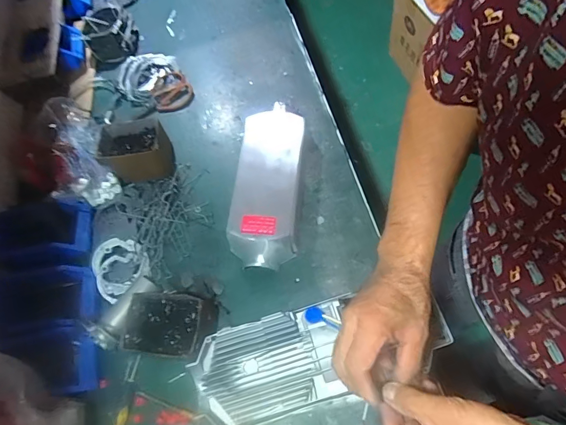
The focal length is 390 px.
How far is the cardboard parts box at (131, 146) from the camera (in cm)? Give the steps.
Opposite edges: (97, 151), (174, 151)
True size ~ 16.8 cm
Size in the image = 174 - 97 = 77 px
Depth = focal length * true size / size in the image = 390 * 16.8 / 77 = 85.1 cm
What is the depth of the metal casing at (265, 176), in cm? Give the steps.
Opposite edges: (277, 103), (265, 267)
True size ~ 34.2 cm
Size in the image = sqrt((277 - 265)**2 + (267 - 103)**2) = 164 px
Depth = focal length * true size / size in the image = 390 * 34.2 / 164 = 81.3 cm
